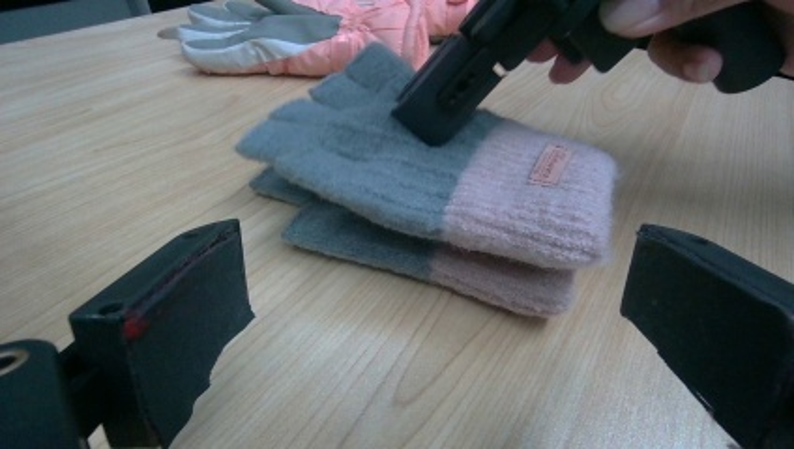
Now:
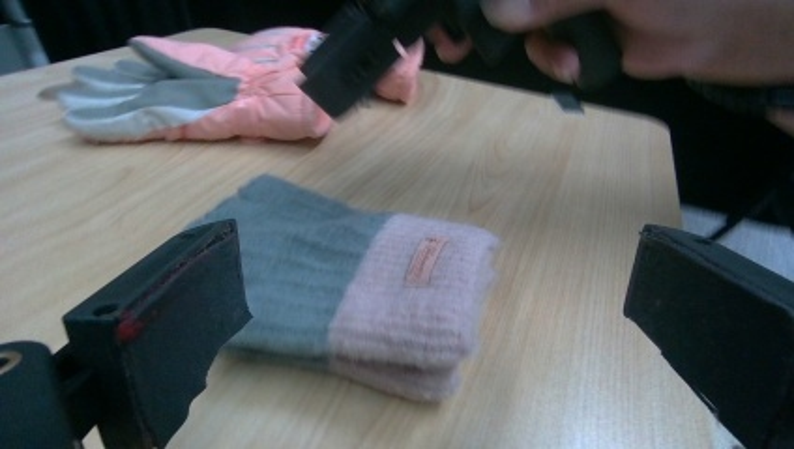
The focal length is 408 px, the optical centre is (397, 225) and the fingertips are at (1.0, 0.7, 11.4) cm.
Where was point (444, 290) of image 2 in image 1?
[577, 194]
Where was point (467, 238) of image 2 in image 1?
[596, 154]
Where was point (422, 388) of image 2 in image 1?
[533, 299]
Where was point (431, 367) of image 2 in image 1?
[555, 266]
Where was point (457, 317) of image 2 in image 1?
[594, 220]
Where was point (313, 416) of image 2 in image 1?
[410, 326]
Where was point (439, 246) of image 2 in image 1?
[567, 153]
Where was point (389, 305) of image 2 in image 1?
[512, 198]
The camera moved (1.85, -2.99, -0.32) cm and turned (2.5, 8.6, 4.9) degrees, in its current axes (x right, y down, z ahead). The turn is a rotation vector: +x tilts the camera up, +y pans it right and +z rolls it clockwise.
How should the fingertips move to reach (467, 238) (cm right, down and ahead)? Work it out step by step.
Match in image 1: (596, 154)
Lens distortion: small
With the camera's turn undone = (596, 154) rotated by (-2.5, -8.6, -4.9) degrees = (518, 163)
Shift in y = 163 - 238 = -75 px
Pixels from centre = 163 - 225 = -62 px
Depth = (focal length × move down - pixels from centre × move ahead) / shift = (408 × (-2.99) - (-62) × (-0.32)) / (-75) = (-1219.92 - 19.84) / (-75) = -1239.76 / (-75) = 16.5 cm
Right of the camera = (x - centre x) × depth / focal length = (467 - 397) × 16.5 / 408 = 2.8 cm
Down from the camera = (y - centre y) × depth / focal length = (238 - 225) × 16.5 / 408 = 0.5 cm
From the fingertips = (right, down, depth) - fingertips = (2.8, 0.5, 16.5) - (1.0, 0.7, 11.4) = (1.8, -0.2, 5.1) cm
If I closed now, would that point be between the fingertips? no
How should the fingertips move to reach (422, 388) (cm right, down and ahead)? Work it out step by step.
Match in image 1: (533, 299)
Lens distortion: small
With the camera's turn undone = (533, 299) rotated by (-2.5, -8.6, -4.9) degrees = (475, 305)
Shift in y = 305 - 388 = -83 px
Pixels from centre = 305 - 225 = 80 px
Depth = (focal length × move down - pixels from centre × move ahead) / shift = (408 × (-2.99) - 80 × (-0.32)) / (-83) = (-1219.92 - (-25.6)) / (-83) = -1194.32 / (-83) = 14.4 cm
Right of the camera = (x - centre x) × depth / focal length = (422 - 397) × 14.4 / 408 = 0.9 cm
Down from the camera = (y - centre y) × depth / focal length = (388 - 225) × 14.4 / 408 = 5.8 cm
From the fingertips = (right, down, depth) - fingertips = (0.9, 5.8, 14.4) - (1.0, 0.7, 11.4) = (-0.1, 5.1, 3.0) cm
If I closed now, would that point be between the fingertips? no
